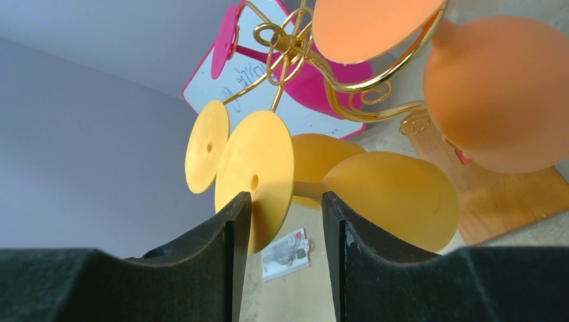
[request] Depth of the spot at pixel column 88, row 135 from the viewer? Reply in plain English.
[reply] 80.3 centimeters, roughly.
[request] Tell me how far into the scene the spot at pixel column 2, row 237 sits, measured from the camera. Reply in plain English.
[reply] Roughly 66.2 centimeters.
[request] How far back is the spot at pixel column 264, row 272 relative to the spot at pixel column 276, row 47, as seen by the camera? Reply in plain English.
[reply] Estimated 52.0 centimeters.
[request] Judging from the image, how far is the spot at pixel column 2, row 237 from the spot at pixel column 88, row 135? Reply in plain English.
[reply] Roughly 30.2 centimeters.
[request] What distance separates the spot at pixel column 182, row 156 from the camera? Reply in plain English.
[reply] Estimated at 95.0 centimeters.
[request] how far is it the spot at pixel column 264, row 272 to the spot at pixel column 276, row 47
Reply in plain English.
[reply] About 62.7 centimeters, straight-line.
[request] Depth of the spot at pixel column 512, row 43 from the viewer? Reply in plain English.
[reply] It's about 13.5 centimeters away.
[request] Estimate the camera's range to the spot at pixel column 358, row 41. Reply in plain English.
[reply] 10.7 centimeters from the camera.
